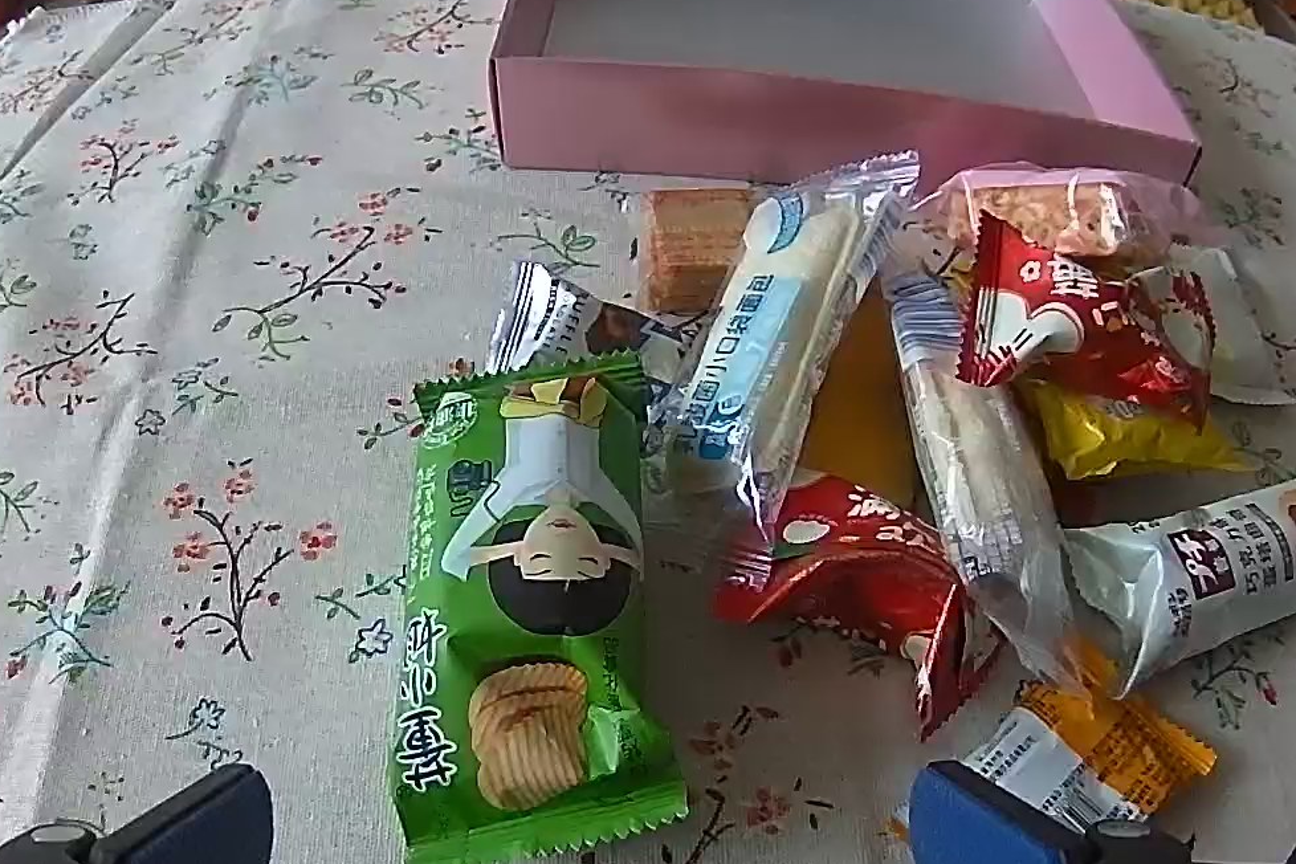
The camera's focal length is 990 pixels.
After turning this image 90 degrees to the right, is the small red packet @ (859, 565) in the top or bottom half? Bottom
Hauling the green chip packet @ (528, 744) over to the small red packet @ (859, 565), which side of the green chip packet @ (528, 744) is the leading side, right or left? Right
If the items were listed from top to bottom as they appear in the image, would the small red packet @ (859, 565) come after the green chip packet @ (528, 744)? No
